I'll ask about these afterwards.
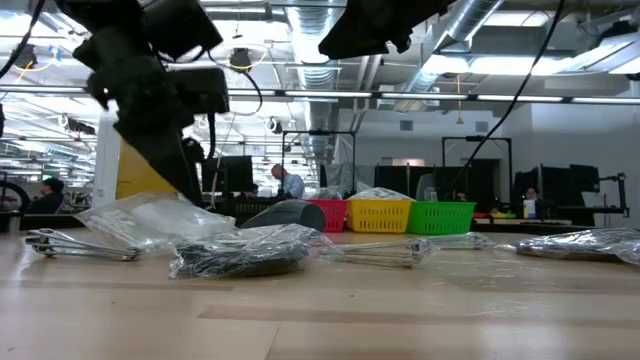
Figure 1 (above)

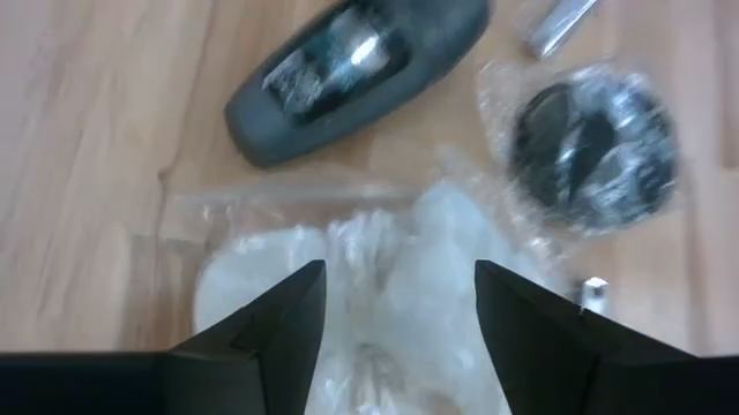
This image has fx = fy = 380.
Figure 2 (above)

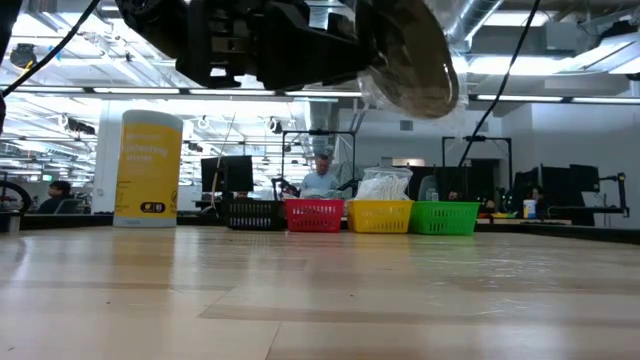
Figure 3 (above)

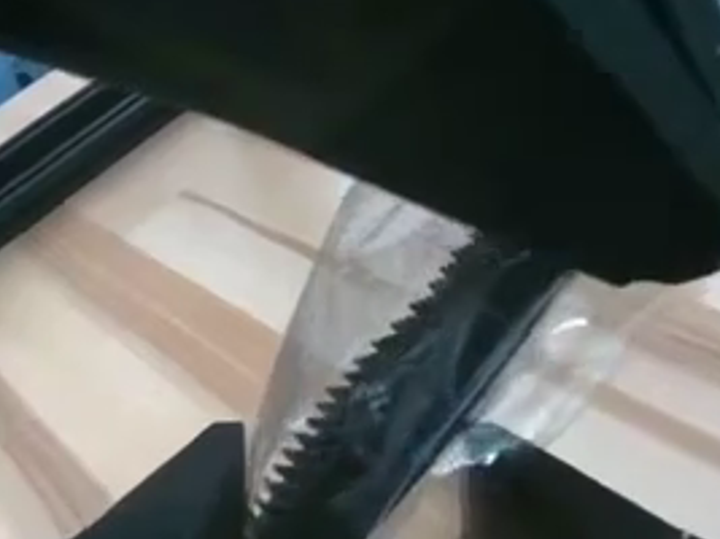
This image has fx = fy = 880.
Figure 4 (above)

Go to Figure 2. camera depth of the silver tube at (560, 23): 20 centimetres
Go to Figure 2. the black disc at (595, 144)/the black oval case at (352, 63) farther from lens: The black disc
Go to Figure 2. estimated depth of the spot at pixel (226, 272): 13 centimetres
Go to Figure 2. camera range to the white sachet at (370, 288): 14 centimetres
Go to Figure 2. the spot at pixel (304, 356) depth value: 8 centimetres
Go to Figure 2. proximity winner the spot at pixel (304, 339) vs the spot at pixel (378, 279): The spot at pixel (304, 339)
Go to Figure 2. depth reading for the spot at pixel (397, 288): 13 centimetres
